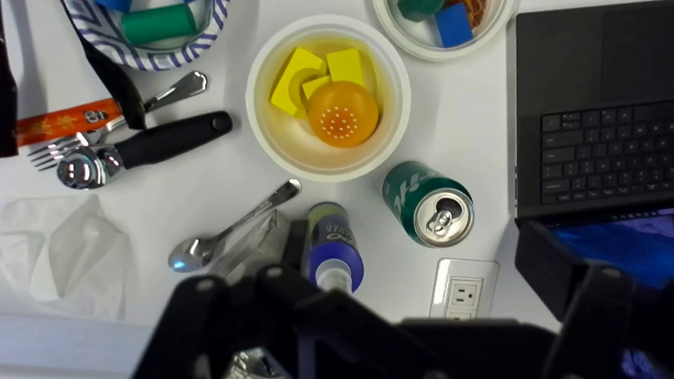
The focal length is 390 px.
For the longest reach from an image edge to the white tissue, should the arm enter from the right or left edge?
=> right
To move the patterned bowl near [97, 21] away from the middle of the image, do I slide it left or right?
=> left
